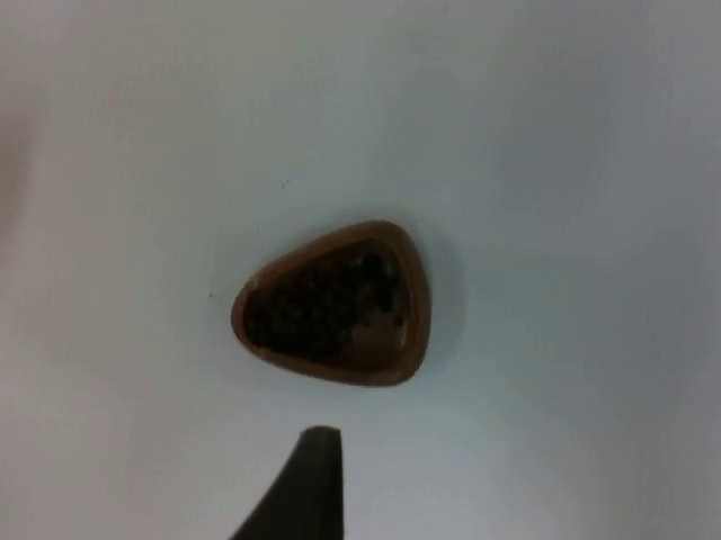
1. What distance separates the cup at <336, 305> from the camera in meters? Just the number.
0.330
2. How far from the camera would you say pixel <365, 389> is in meters? Just the number.
0.333
3. Compute the depth of pixel <323, 165> in camera coordinates. (Unit: meters) Just the number.
0.341
4. Please report the distance between the lens and pixel <688, 312>. (Unit: meters) Just the number.
0.312
5. Range to pixel <356, 519> in meters? Just the number.
0.331
